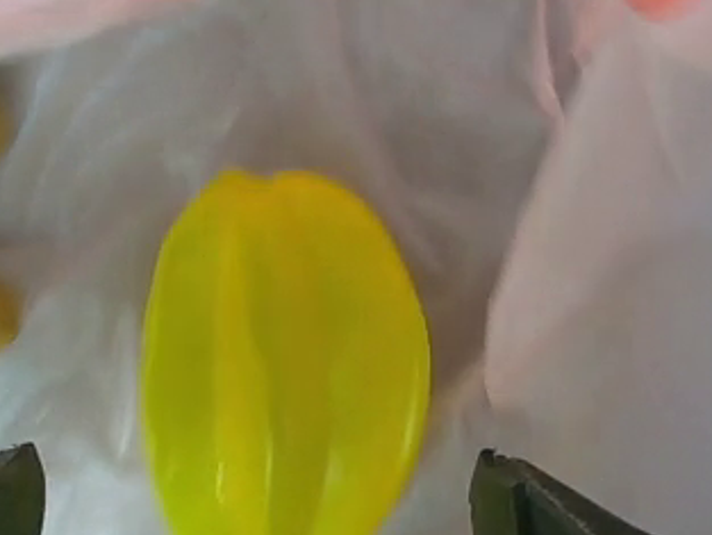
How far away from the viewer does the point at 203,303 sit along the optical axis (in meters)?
0.177

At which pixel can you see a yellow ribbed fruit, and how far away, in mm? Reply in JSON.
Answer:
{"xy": [285, 379], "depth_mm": 176}

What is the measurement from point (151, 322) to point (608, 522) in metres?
0.105

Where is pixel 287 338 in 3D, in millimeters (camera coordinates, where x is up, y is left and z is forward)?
(-14, 14, 176)

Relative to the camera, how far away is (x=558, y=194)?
8.76 inches

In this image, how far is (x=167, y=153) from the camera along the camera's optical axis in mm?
207

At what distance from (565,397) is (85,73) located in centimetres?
14.0

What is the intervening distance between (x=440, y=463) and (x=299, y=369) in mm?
71

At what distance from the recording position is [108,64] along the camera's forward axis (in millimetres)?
202

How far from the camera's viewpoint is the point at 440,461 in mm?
232

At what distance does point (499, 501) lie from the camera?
145 mm

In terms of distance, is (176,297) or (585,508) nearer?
(585,508)

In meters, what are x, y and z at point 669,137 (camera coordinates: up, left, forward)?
(0.030, -0.074, 0.224)

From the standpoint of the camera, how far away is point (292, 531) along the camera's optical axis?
0.182 metres

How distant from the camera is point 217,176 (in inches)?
8.25

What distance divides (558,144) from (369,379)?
80 millimetres
